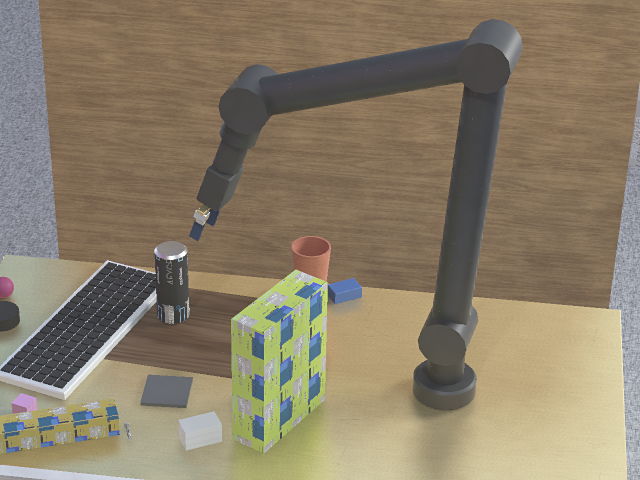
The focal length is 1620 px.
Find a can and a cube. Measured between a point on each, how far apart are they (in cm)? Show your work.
Can: at (172, 282), depth: about 261.3 cm
Cube: at (24, 404), depth: about 243.3 cm
Difference across the image: about 27.3 cm
Depth difference = 261.3 - 243.3 = 18.0 cm
Distance = sqrt(difference across the image^2 + depth difference^2) = sqrt(27.3^2 + 18.0^2) = 32.7 cm
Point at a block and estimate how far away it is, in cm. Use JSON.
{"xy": [344, 291], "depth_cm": 271.6}
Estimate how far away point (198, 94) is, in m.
2.997
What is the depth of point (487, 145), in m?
2.252
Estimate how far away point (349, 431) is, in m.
2.435
